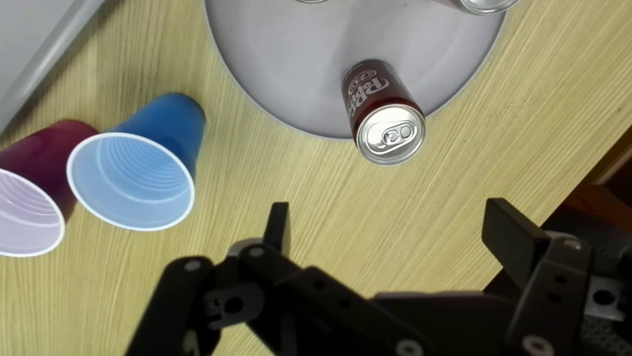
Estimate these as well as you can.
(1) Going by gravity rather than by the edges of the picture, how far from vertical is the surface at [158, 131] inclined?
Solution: around 10 deg
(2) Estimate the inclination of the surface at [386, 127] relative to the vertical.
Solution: around 88 deg
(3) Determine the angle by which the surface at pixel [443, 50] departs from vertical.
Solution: around 86 deg
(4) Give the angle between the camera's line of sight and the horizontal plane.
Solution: around 56 deg
